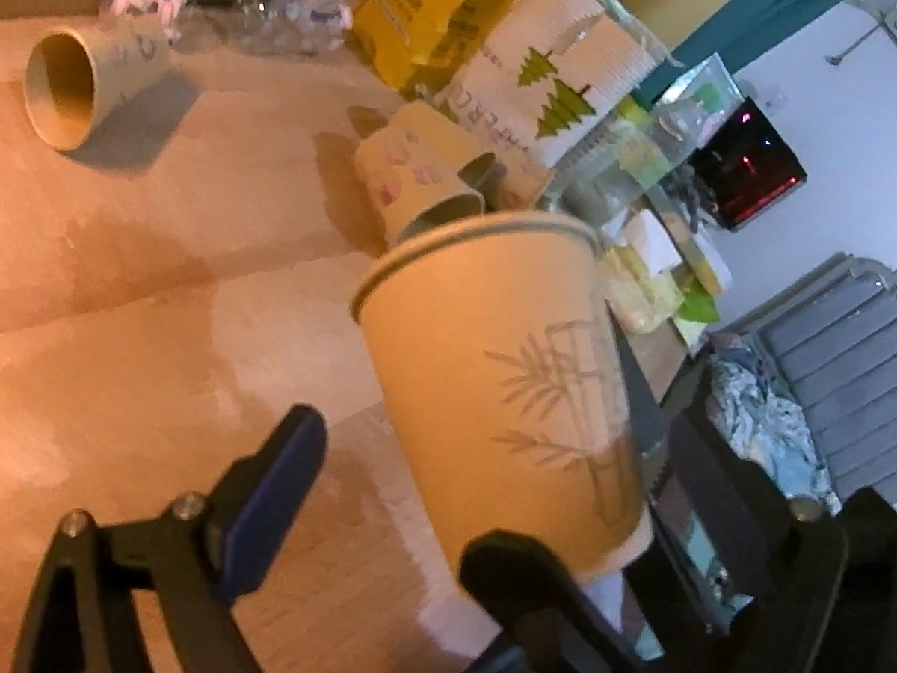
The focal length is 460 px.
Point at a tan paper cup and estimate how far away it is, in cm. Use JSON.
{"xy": [497, 375], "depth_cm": 9.2}
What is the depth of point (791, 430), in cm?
171.3
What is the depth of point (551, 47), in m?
0.388
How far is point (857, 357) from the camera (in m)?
1.757
